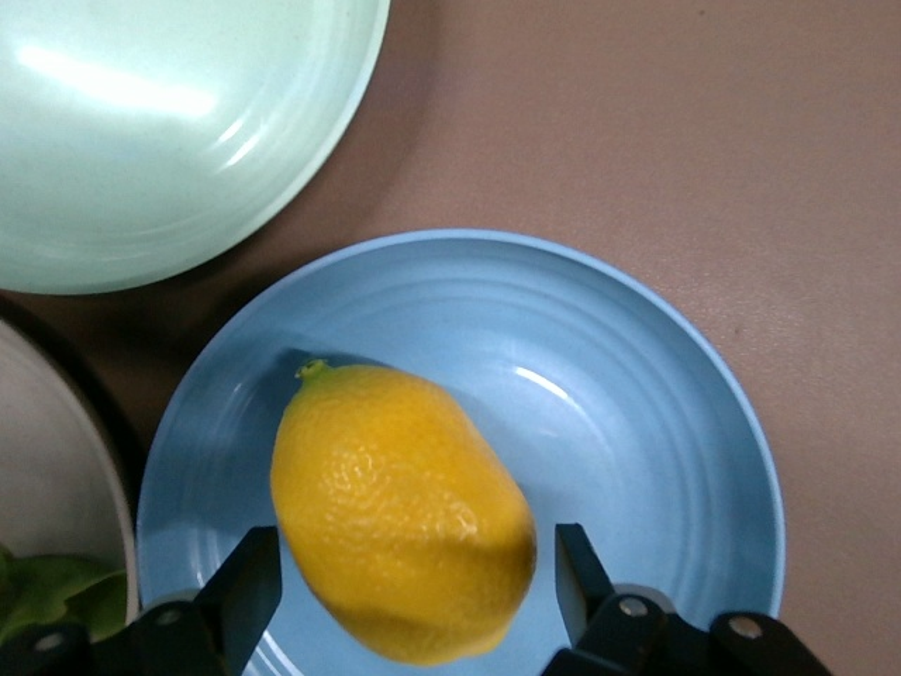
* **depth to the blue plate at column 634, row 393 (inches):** 6.6
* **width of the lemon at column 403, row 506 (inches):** 2.2
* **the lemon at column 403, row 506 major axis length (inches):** 3.3
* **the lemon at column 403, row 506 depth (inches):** 4.9
